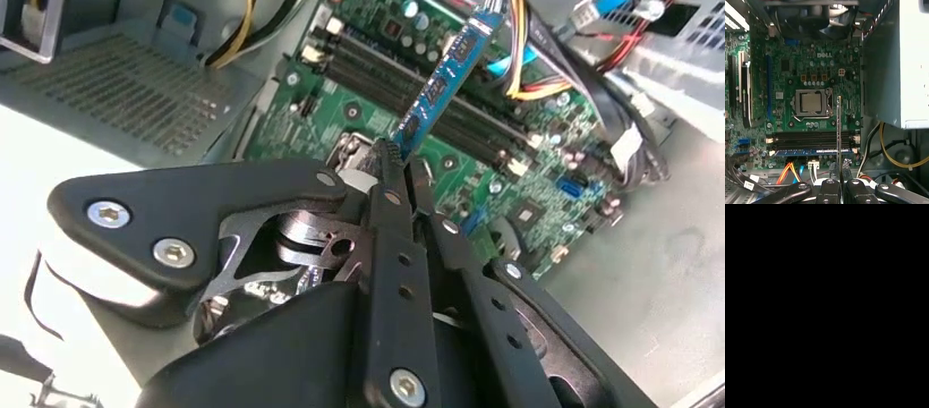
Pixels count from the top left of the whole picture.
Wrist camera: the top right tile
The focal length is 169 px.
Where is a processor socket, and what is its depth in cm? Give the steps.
Pixel: (813, 103)
Edges: (791, 103), (832, 102)
Size in pixels = sqrt((832 - 791)**2 + (103 - 102)**2) = 41 px
Physical size ~ 7.2 cm
Depth = focal length * physical size / size in pixels = 169 * 7.2 / 41 = 29.7 cm
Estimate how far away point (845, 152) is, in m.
0.280
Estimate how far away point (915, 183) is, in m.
0.275
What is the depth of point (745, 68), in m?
0.228
